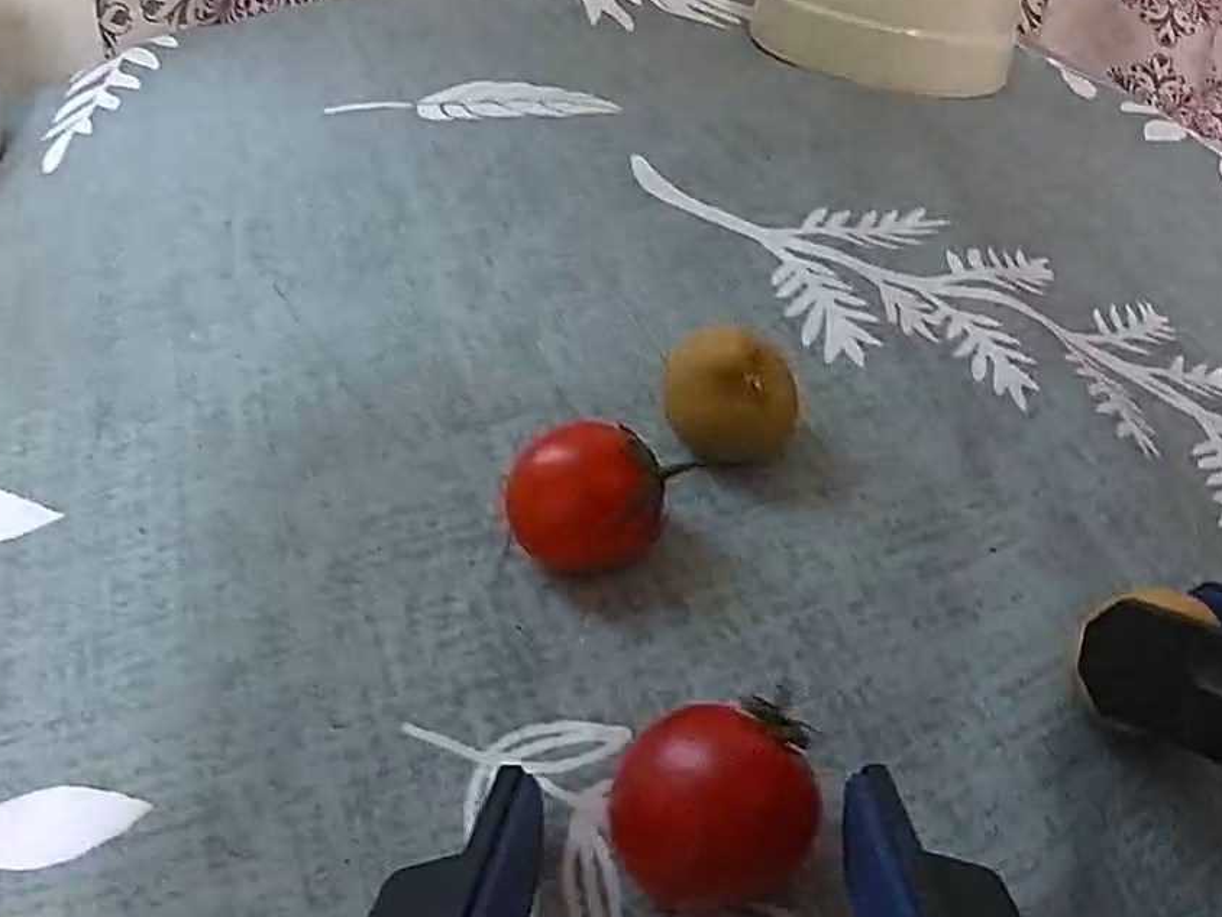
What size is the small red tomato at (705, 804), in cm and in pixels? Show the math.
Physical span ≈ 2.8 cm
Endpoints: (608, 821), (815, 787)
Span in pixels = √((815 − 608)² + (821 − 787)²) = 210 px
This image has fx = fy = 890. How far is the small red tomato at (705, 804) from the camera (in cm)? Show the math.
Distance = focal length × physical span / span in pixels = 890 × 2.8 / 210 = 11.9 cm
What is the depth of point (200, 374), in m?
0.19
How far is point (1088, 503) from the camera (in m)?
0.18
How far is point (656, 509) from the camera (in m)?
0.15
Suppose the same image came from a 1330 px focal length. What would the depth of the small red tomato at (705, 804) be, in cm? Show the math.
Distance = focal length × physical span / span in pixels = 1330 × 2.8 / 210 = 17.7 cm
